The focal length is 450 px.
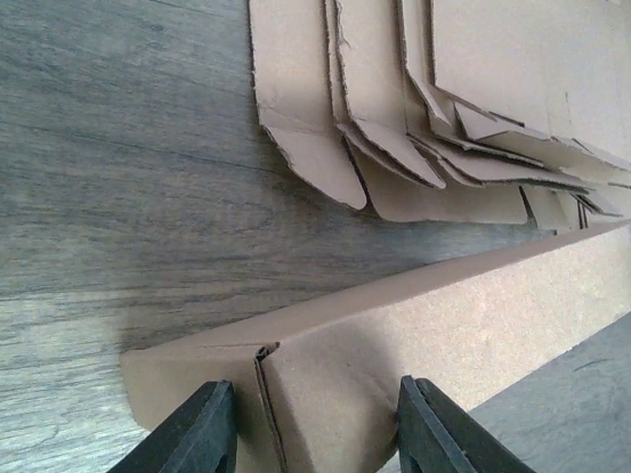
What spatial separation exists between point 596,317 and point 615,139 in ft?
1.339

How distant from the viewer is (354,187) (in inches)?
9.93

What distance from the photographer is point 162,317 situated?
20.1 cm

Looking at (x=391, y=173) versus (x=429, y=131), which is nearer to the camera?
(x=391, y=173)

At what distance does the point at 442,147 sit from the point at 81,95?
0.211 m

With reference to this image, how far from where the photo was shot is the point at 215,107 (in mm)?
229

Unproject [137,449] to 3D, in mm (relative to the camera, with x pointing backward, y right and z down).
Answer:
(-63, -26, 31)

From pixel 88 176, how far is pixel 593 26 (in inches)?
20.70

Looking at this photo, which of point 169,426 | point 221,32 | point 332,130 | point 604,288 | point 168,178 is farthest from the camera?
point 332,130

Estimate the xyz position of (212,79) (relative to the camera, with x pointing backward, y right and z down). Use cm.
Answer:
(-23.0, -5.3, -8.1)

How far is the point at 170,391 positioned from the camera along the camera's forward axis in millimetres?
134

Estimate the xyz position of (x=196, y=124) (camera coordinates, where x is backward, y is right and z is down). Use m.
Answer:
(-0.222, -0.059, -0.055)

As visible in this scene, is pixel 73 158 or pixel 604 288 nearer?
pixel 604 288

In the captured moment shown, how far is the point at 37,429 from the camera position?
16.8 cm

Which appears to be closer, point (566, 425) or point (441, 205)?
point (441, 205)

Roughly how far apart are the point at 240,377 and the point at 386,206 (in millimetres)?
196

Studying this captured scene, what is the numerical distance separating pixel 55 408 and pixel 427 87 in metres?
0.276

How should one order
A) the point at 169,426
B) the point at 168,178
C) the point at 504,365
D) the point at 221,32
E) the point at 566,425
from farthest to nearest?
the point at 566,425 > the point at 221,32 > the point at 168,178 > the point at 504,365 > the point at 169,426

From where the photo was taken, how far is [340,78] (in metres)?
0.267

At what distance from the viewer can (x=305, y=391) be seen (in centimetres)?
8.6

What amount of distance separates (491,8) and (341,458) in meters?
0.389

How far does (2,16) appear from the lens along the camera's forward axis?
0.180 m

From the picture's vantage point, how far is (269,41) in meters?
0.249
